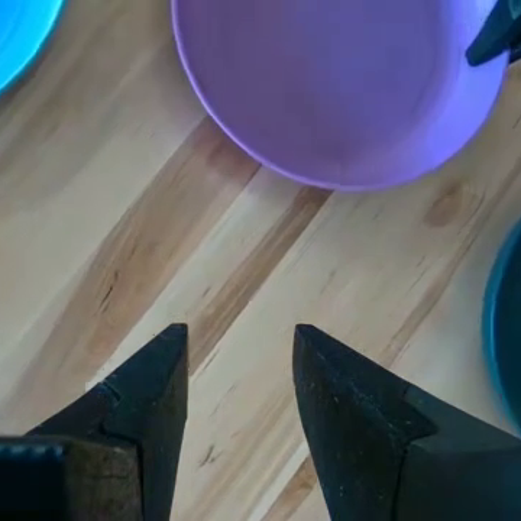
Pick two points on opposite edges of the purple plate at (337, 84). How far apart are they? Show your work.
True span: about 17.0 cm
Edges: (200, 95), (495, 95)
Span in the image = 495 - 200 = 295 px
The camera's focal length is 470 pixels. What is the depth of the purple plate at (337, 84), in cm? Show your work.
Distance from the camera = focal length * true span / span in the image = 470 * 17.0 / 295 = 27.1 cm
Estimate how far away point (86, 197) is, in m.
0.260
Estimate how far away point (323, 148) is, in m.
0.280
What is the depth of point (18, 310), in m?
0.254
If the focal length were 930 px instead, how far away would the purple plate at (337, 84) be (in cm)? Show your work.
Distance from the camera = focal length * true span / span in the image = 930 * 17.0 / 295 = 53.6 cm
